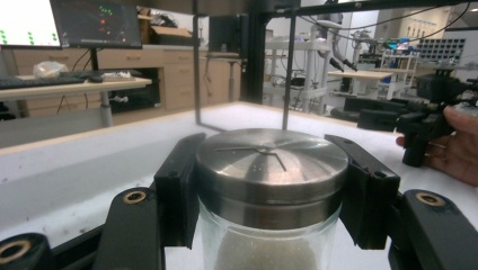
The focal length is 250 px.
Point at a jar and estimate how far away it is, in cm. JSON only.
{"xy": [271, 224], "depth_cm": 6.8}
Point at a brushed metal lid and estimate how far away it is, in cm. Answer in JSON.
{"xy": [271, 163], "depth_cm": 7.5}
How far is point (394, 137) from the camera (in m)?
0.451
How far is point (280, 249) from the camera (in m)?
0.070
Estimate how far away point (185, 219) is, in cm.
7.2
